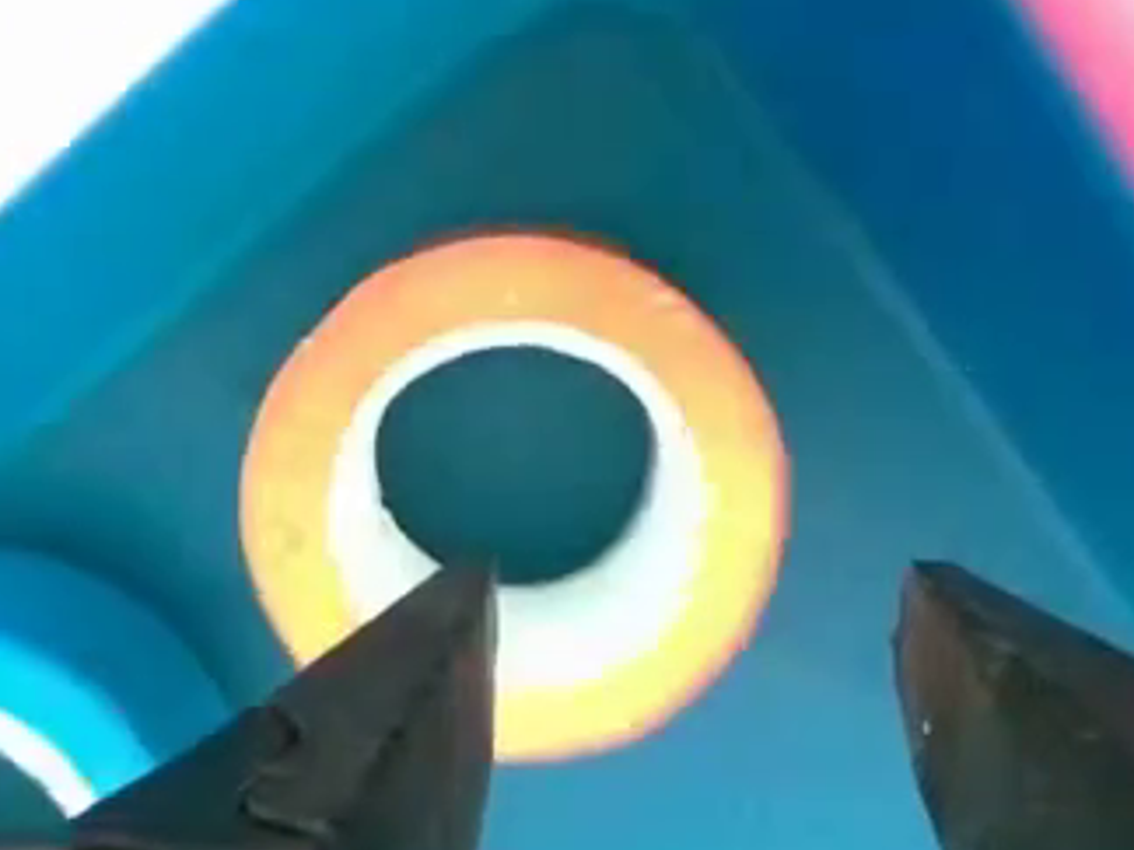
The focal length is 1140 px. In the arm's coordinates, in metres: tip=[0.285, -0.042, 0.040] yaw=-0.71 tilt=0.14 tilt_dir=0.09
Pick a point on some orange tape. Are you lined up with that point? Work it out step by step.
Orange tape: pixel (516, 487)
Where the gripper would land: (625, 452)
Error right in the image ≈ -0.015 m
Error up in the image ≈ -0.005 m
Image right, in the arm's axes = (cos(yaw), sin(yaw)) = (cos(-0.71), sin(-0.71)) = (0.758, -0.652)
Image up, in the arm's axes = (-sin(yaw), cos(yaw)) = (0.652, 0.758)
Move = error right · image right + error up · image up = -0.015 · (0.758, -0.652) + (-0.005) · (0.652, 0.758) = (-0.015, 0.006) m
New position = tip + move = (0.285, -0.042) + (-0.015, 0.006) = (0.270, -0.036) m
Distance to move = √((-0.015)² + 0.006²) = 0.016 m
Lined up (within 0.02 m)? 0.016 < 0.02, so yes
